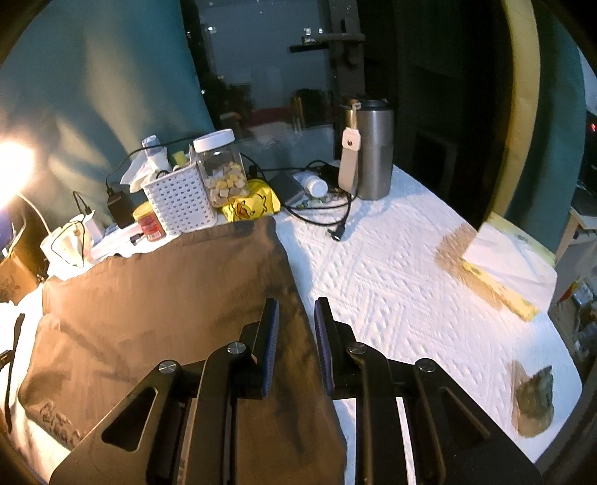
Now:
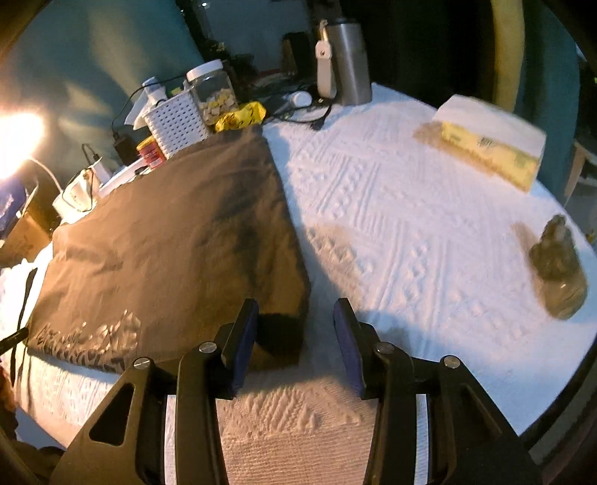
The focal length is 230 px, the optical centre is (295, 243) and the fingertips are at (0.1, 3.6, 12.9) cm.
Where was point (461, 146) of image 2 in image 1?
[479, 278]
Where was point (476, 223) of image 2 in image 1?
[479, 371]
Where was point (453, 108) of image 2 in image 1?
[483, 246]
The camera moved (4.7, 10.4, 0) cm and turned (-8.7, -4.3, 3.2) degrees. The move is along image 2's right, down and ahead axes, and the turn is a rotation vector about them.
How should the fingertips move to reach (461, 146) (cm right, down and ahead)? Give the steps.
Same point in image 1: (479, 278)
Lens distortion: too large to triangulate
Depth by eye ≈ 18.7 cm
Right of the camera ≈ 18.2 cm
Down from the camera ≈ -10.6 cm
From the fingertips = (right, down, depth) - fingertips = (18.2, -10.6, 18.7) - (0.1, 3.6, 12.9) = (18.1, -14.2, 5.8) cm
Would the fingertips close on that exact spot? no
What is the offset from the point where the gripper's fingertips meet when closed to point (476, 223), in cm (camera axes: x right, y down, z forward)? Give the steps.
Same point in image 1: (479, 371)
Lens distortion: too large to triangulate
Depth by eye ≈ 13.8 cm
Right of the camera ≈ 14.1 cm
Down from the camera ≈ -1.5 cm
From the fingertips = (right, down, depth) - fingertips = (14.1, -1.5, 13.8) - (0.1, 3.6, 12.9) = (14.0, -5.1, 0.9) cm
Would the fingertips close on that exact spot? no
